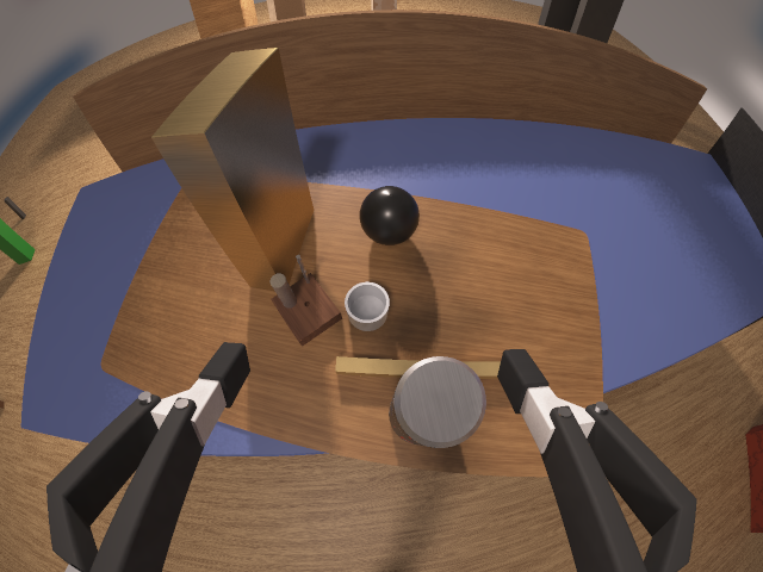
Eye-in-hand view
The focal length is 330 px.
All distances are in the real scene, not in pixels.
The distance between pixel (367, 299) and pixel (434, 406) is 185 mm.
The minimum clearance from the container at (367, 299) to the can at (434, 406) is 71 mm.
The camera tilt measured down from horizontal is 64 degrees.
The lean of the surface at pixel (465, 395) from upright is 90 degrees.
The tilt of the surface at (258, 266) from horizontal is 90 degrees.
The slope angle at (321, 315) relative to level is 1 degree.
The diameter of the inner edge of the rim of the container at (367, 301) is 41 mm.
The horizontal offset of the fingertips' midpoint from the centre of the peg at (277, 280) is 151 mm.
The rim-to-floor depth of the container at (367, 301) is 26 mm.
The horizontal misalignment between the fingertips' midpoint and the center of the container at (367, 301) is 112 mm.
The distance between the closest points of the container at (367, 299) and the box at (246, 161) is 77 mm.
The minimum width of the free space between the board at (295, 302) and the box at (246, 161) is 4 mm.
